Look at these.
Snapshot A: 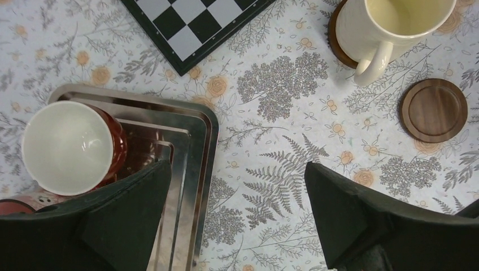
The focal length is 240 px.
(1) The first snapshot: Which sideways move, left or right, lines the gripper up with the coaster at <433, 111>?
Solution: Right.
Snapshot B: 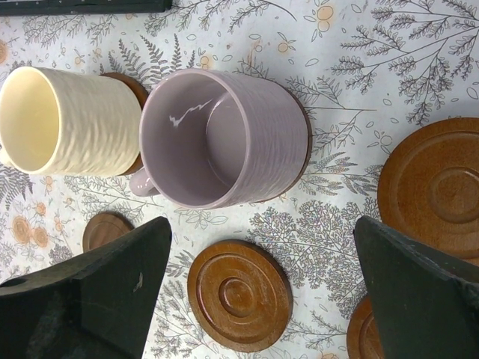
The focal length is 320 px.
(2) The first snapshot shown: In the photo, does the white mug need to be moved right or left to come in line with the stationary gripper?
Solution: Left.
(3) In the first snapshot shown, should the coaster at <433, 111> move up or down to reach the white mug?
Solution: Up.
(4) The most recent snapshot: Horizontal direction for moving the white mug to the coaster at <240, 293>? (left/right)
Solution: Right.
